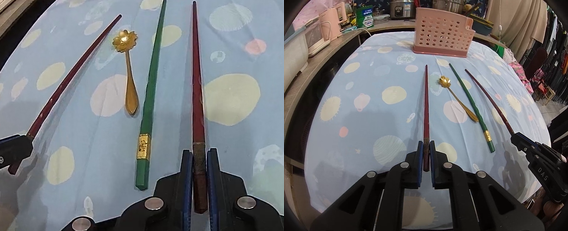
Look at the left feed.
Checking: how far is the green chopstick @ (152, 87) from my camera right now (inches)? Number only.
7.7
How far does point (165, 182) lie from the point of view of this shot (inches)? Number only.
3.7
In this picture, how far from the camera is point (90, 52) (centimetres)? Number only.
27.2
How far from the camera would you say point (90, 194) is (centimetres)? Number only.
16.6
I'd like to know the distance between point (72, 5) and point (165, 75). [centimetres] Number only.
31.2
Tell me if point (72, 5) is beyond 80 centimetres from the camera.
No.
